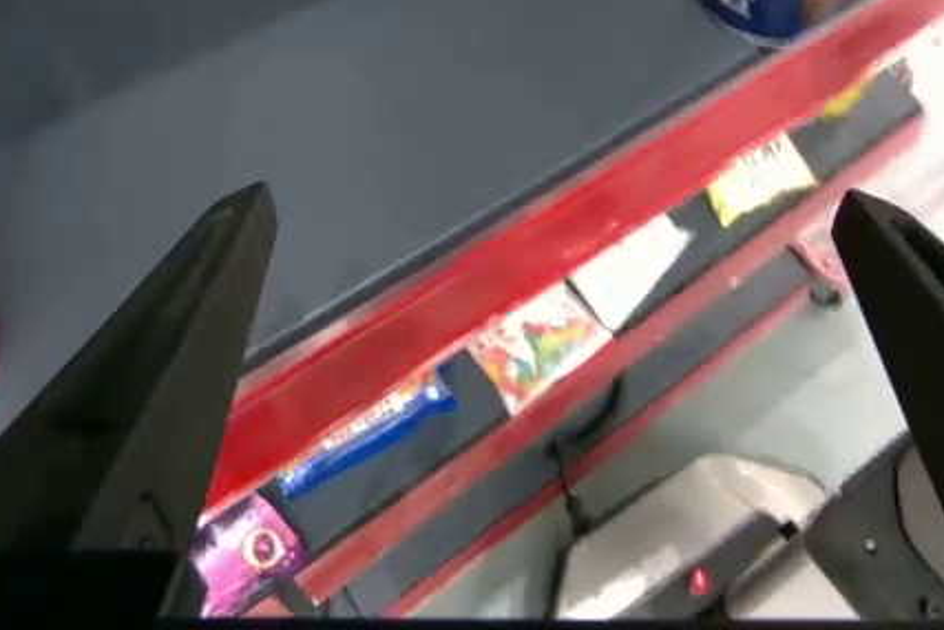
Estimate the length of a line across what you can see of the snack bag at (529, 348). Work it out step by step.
True size ≈ 11.5 cm
Edge pixels: (490, 377), (585, 308)
Size in pixels = √((585 − 490)² + (377 − 308)²) = 117 px
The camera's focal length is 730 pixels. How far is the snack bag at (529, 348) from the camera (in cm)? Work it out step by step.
Distance from the camera = focal length × true size ÷ size in pixels = 730 × 11.5 ÷ 117 = 71.8 cm
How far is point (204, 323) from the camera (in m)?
0.100
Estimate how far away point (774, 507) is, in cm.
98.7
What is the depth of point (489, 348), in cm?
68.6
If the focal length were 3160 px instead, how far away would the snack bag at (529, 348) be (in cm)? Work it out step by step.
Distance from the camera = focal length × true size ÷ size in pixels = 3160 × 11.5 ÷ 117 = 310.6 cm
